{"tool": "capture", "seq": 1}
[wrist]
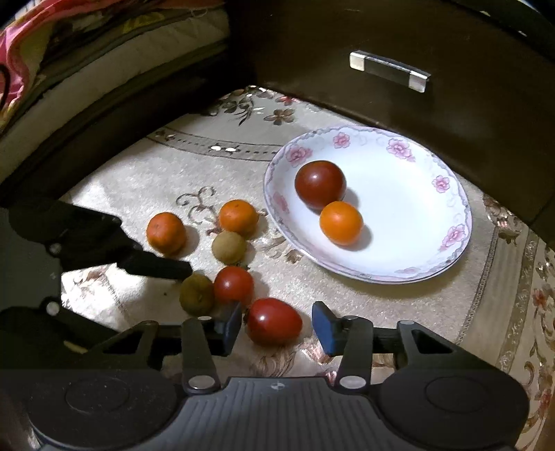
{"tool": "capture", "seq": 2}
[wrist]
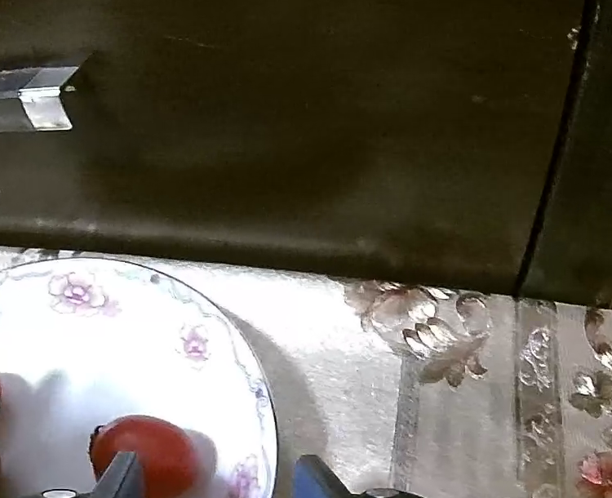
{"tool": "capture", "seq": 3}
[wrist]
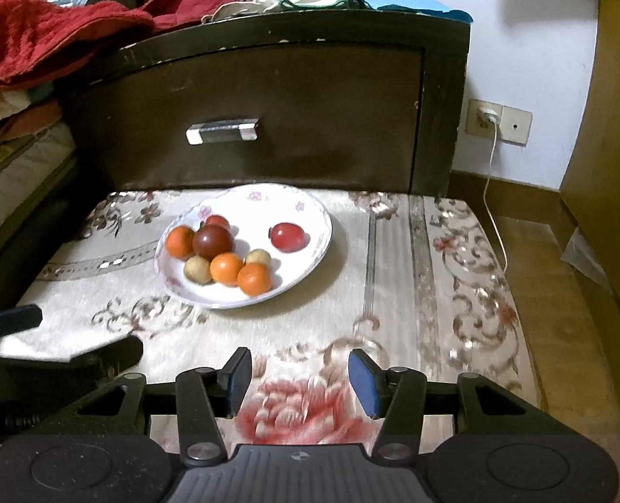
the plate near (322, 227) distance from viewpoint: 13 in
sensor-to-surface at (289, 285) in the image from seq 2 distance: 10 in
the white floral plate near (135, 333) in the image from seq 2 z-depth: 9 in
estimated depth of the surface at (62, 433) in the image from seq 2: 8 in
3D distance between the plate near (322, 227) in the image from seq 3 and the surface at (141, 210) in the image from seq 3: 11 in
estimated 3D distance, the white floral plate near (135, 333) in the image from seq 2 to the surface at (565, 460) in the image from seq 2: 7 in
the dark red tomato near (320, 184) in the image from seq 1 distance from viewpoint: 8 in
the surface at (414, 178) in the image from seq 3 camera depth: 15 in
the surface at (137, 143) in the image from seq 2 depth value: 9 in
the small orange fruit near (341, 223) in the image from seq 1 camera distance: 7 in
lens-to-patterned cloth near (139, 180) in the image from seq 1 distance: 10 in
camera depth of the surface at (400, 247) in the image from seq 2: 10 in
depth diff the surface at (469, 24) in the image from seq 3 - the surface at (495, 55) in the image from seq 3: -12 in
